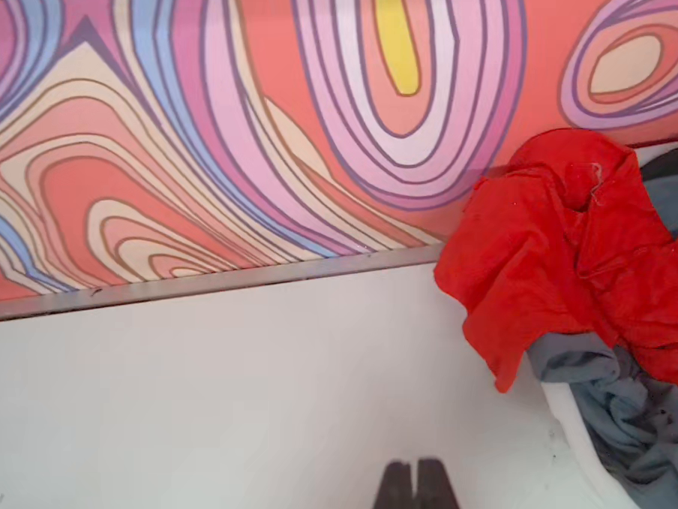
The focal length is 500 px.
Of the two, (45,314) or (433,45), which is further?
(45,314)

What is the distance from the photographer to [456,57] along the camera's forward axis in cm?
39.8

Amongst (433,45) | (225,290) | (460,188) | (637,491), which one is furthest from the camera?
(225,290)

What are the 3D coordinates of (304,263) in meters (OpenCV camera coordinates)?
(-0.035, 0.007, 0.580)

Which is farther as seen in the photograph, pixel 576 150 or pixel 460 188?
pixel 460 188

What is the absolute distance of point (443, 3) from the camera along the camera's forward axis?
36.6 cm

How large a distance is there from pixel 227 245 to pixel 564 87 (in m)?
0.375

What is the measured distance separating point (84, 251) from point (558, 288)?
1.559ft

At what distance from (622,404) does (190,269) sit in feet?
1.482

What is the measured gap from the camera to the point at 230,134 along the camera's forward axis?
462mm

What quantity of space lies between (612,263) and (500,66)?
19.0cm

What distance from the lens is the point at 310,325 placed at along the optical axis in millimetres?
517

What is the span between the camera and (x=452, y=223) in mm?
545

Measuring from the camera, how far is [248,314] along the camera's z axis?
538mm

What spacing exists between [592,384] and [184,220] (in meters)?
0.405

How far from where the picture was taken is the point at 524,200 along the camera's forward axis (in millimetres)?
395

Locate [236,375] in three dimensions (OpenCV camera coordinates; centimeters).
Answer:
(-9.1, 10.3, 50.1)

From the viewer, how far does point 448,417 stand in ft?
1.442

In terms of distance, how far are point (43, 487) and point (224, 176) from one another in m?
0.283

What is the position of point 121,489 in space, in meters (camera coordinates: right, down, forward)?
(-0.174, 0.177, 0.464)

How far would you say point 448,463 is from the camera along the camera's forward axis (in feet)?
1.376

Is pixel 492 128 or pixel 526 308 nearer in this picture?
pixel 526 308

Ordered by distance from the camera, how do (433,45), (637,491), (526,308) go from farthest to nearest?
(433,45), (526,308), (637,491)
